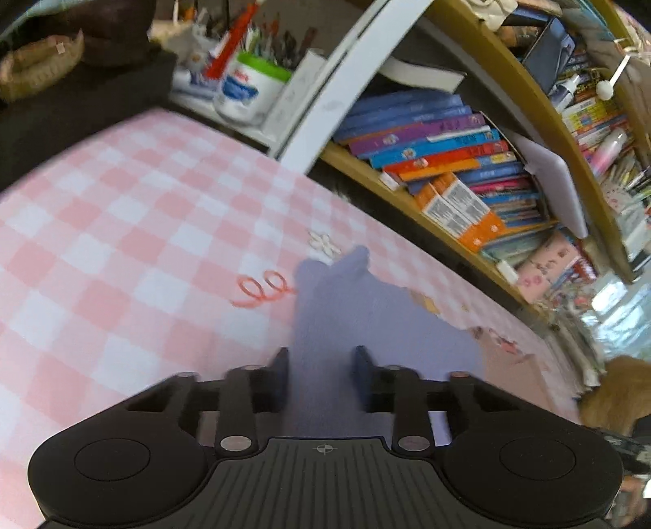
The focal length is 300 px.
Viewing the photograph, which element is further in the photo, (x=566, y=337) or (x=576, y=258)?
(x=566, y=337)

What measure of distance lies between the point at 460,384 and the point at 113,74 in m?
0.352

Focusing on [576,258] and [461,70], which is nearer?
[461,70]

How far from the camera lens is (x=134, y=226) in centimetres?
16.5

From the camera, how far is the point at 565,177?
342 millimetres

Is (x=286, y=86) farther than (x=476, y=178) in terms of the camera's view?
No

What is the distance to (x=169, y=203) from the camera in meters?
0.199

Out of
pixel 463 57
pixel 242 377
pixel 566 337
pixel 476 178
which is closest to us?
pixel 242 377

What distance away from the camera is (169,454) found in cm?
5.2

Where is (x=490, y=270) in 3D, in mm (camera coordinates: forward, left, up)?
(507, -304, 21)

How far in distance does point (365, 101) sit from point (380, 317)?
0.343 m

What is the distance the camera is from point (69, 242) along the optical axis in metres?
0.126

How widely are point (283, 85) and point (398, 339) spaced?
36.9 centimetres

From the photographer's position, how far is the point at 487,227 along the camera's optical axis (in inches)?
18.39

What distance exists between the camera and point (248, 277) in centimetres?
19.7

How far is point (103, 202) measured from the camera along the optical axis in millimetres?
159

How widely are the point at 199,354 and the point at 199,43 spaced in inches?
19.81

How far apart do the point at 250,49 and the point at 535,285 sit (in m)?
0.694

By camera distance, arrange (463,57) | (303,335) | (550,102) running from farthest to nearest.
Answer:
(463,57) → (550,102) → (303,335)

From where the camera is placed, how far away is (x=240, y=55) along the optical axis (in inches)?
12.94

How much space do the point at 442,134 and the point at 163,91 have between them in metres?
0.415

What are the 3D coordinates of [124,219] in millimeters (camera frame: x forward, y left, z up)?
(163, 130, 40)

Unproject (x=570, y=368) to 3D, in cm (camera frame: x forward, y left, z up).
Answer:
(52.1, -57.4, -20.3)
